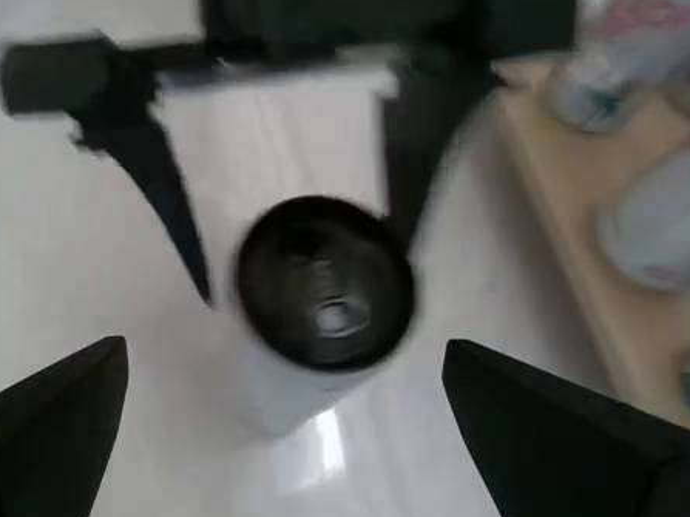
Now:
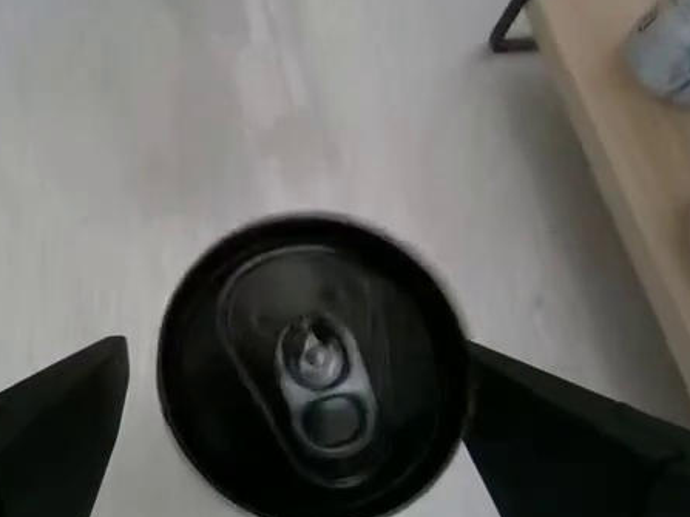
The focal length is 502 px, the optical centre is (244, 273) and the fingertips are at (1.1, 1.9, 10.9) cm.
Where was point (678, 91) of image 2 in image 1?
[586, 122]
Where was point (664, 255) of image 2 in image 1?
[577, 245]
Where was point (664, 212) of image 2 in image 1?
[577, 212]
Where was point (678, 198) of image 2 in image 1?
[587, 199]
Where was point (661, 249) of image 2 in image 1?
[575, 240]
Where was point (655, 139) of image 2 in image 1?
[571, 160]
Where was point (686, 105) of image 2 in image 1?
[592, 132]
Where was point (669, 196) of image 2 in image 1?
[580, 199]
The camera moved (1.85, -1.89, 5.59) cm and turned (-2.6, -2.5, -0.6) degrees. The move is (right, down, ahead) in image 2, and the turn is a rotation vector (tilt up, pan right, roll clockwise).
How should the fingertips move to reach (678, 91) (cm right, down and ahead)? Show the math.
Same point in image 1: (586, 122)
Lens distortion: small
Corrected for the turn = (586, 122) rotated by (2.6, 2.5, 0.6) degrees = (626, 95)
Disparity in x = 626 - 678 = -52 px
Pixels from centre = 626 - 244 = 382 px
Depth = (focal length × move right - pixels from centre × move ahead) / disparity = (502 × 1.85 - 382 × 5.59) / (-52) = (928.7 - 2135.38) / (-52) = -1206.68 / (-52) = 23.2 cm
Right of the camera ≈ 20.3 cm
Down from the camera ≈ -8.5 cm
From the fingertips = (right, down, depth) - fingertips = (20.3, -8.5, 23.2) - (1.1, 1.9, 10.9) = (19.2, -10.4, 12.3) cm
Is that point where the fingertips would close? no
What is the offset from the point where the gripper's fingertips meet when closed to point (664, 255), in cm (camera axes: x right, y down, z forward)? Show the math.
Same point in image 1: (577, 245)
Lens distortion: small
Corrected for the turn = (577, 245) rotated by (2.6, 2.5, 0.6) degrees = (611, 225)
Disparity in x = 611 - 664 = -53 px
Pixels from centre = 611 - 244 = 367 px
Depth = (focal length × move right - pixels from centre × move ahead) / disparity = (502 × 1.85 - 367 × 5.59) / (-53) = (928.7 - 2051.53) / (-53) = -1122.83 / (-53) = 21.2 cm
Right of the camera ≈ 18.0 cm
Down from the camera ≈ -0.8 cm
From the fingertips = (right, down, depth) - fingertips = (18.0, -0.8, 21.2) - (1.1, 1.9, 10.9) = (16.9, -2.7, 10.3) cm
Is that point where the fingertips would close? no
